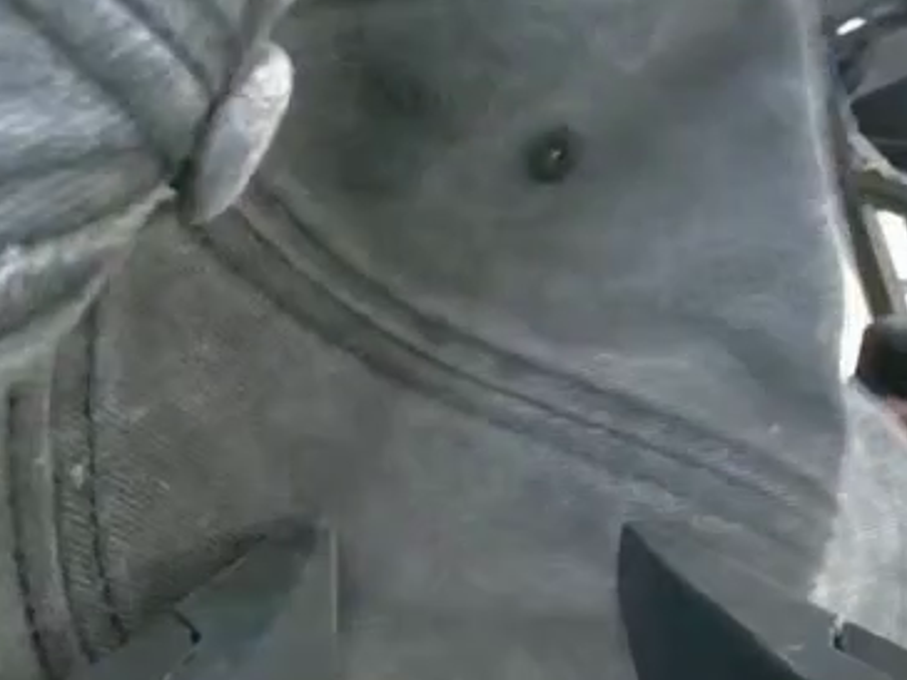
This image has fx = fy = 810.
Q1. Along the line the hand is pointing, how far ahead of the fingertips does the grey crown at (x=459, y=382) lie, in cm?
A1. 2.8cm

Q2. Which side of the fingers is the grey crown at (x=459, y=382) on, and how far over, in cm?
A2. left: 0.3cm

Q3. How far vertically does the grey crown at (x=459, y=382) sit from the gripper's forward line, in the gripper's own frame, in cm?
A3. up: 1.6cm

